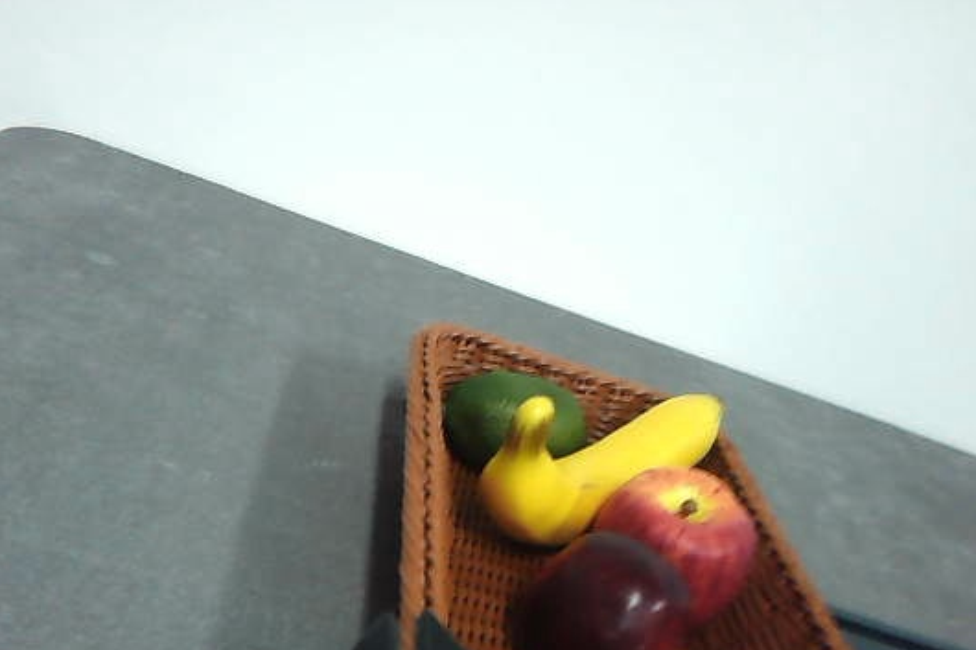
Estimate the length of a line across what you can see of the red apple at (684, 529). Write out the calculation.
True span: about 6.4 cm
Edges: (633, 479), (741, 585)
Apparent span = sqrt((741 - 633)^2 + (585 - 479)^2) = 151 px
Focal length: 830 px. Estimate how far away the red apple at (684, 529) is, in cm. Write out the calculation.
Distance from the camera = focal length * true span / apparent span = 830 * 6.4 / 151 = 35.2 cm
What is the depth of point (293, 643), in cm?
32.7
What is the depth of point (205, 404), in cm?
43.8
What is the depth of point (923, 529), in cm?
64.3
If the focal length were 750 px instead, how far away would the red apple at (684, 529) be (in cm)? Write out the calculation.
Distance from the camera = focal length * true span / apparent span = 750 * 6.4 / 151 = 31.8 cm
